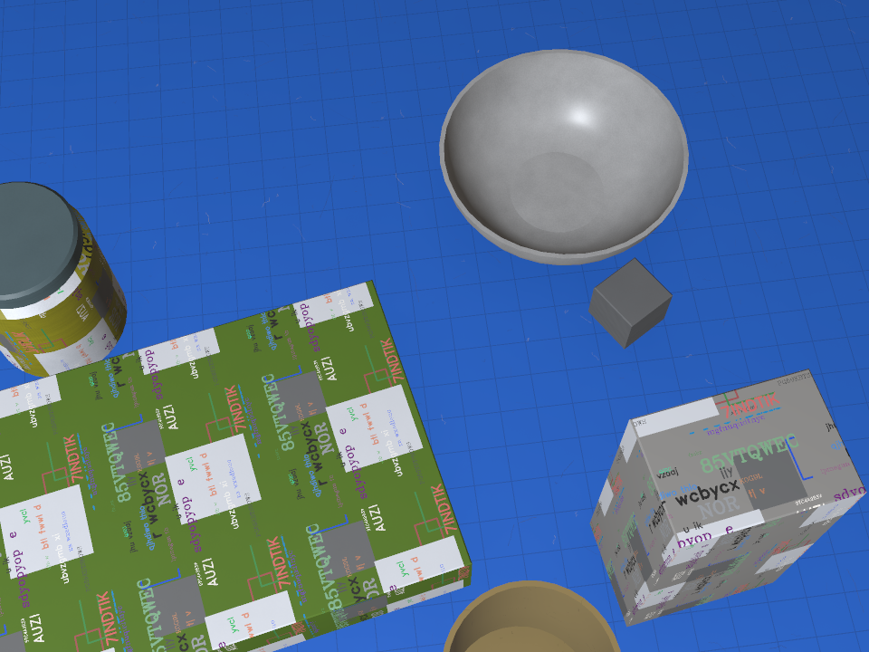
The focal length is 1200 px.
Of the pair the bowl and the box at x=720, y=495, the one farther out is the bowl.
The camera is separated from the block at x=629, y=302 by 744 mm.
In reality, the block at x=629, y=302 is 45 mm wide.
